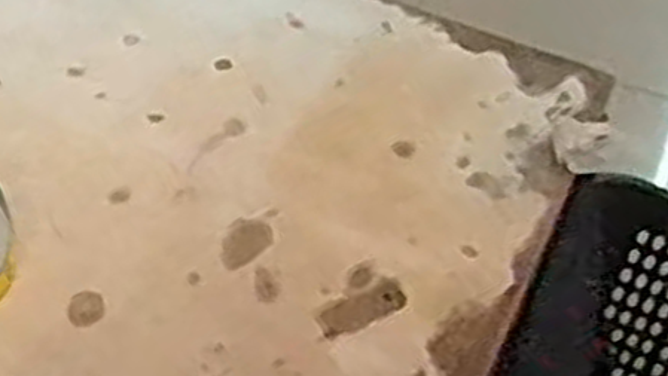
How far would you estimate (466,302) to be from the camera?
1.744 ft

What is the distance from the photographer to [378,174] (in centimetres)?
57.9

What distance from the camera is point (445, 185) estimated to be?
580mm

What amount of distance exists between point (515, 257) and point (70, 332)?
214 millimetres

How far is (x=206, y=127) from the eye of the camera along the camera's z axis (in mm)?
592

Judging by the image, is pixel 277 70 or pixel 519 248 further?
pixel 277 70

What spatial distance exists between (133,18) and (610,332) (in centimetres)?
78.6

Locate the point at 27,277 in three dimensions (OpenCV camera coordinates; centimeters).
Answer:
(-14.3, 4.3, 51.4)

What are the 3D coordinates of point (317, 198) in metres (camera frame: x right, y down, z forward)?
(-0.009, 0.005, 0.563)

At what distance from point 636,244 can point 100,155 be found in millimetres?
752

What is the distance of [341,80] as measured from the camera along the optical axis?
621 millimetres

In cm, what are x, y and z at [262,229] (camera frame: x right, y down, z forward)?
(-3.5, 2.0, 55.0)

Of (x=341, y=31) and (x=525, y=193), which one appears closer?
(x=525, y=193)

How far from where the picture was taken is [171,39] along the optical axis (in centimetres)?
63.5

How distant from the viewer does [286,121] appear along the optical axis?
0.595 metres

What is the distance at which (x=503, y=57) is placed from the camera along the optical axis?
2.104 feet

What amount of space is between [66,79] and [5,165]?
0.248 feet

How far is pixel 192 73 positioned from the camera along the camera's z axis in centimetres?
61.9

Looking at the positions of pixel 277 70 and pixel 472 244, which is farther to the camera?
pixel 277 70

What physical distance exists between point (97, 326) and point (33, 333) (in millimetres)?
29

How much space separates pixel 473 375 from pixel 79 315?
0.177m
